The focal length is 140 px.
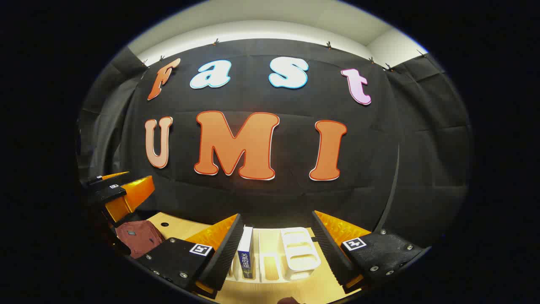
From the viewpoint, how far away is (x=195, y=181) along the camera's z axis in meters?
0.56

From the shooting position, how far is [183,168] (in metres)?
0.55

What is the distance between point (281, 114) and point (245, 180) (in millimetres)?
347

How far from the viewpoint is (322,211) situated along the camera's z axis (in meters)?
0.61

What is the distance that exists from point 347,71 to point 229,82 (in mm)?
697

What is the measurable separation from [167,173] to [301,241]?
0.70 meters

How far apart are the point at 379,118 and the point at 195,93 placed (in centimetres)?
101.1

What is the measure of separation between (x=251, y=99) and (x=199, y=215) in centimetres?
71.9

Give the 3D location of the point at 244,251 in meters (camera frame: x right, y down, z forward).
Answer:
(-0.060, 0.254, 0.240)

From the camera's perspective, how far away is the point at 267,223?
0.65 meters

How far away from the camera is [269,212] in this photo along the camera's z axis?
2.005 ft

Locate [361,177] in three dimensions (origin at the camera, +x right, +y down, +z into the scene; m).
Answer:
(0.475, 0.131, 0.593)

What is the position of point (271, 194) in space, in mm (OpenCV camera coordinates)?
(4, 192, 575)

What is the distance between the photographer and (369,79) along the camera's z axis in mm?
586

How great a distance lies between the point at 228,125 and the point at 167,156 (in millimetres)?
361

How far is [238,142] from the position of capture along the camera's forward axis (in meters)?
0.54

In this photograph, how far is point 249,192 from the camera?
0.57m

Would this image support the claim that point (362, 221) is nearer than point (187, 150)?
No

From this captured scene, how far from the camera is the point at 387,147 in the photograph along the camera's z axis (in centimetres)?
58.7

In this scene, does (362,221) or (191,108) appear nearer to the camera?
(191,108)
